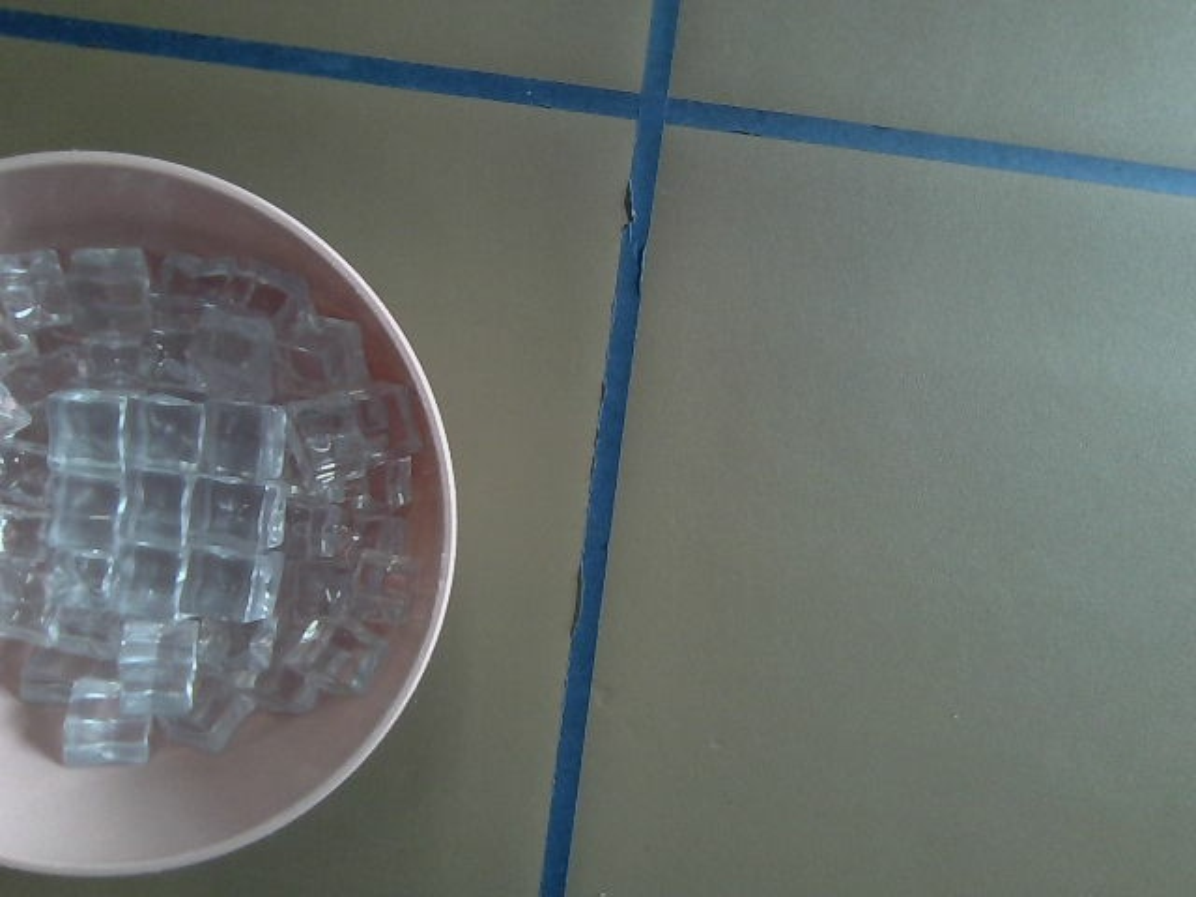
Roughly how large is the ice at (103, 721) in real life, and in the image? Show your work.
Real size: about 2.6 cm
Endpoints: (64, 721), (150, 721)
Size in pixels = 150 - 64 = 86 px
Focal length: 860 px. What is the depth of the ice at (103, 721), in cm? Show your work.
Depth = focal length * real size / size in pixels = 860 * 2.6 / 86 = 26.0 cm
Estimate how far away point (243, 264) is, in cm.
28.3
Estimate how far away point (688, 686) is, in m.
0.342
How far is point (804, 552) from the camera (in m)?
0.341
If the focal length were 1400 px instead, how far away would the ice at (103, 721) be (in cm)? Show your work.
Depth = focal length * real size / size in pixels = 1400 * 2.6 / 86 = 42.3 cm
